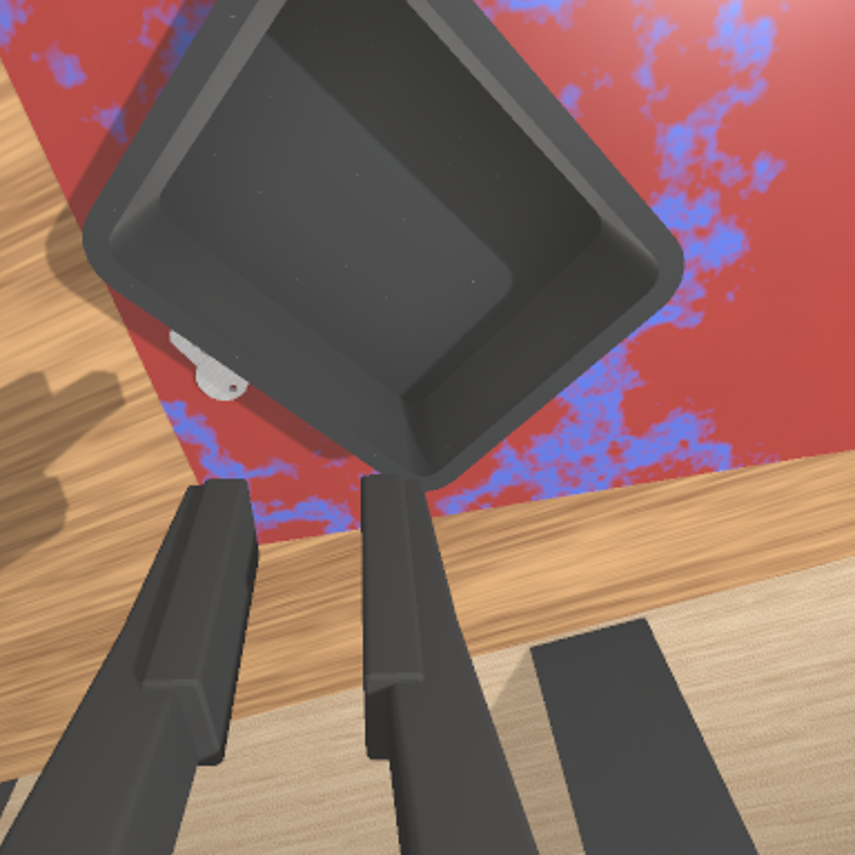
the bin located at (379, 225) left/right of gripper ... right
range to the key located at (210, 372) from gripper tips ... 188 mm
the spot at (466, 183) left-right relation to gripper ... right
measured depth of the bin located at (379, 225) ... 240 mm
jaw tips to the spot at (466, 183) forward along the tool axis ... 167 mm
tool tip to the spot at (640, 281) ... 158 mm
the spot at (72, 706) sideways correction ... 195 mm to the left
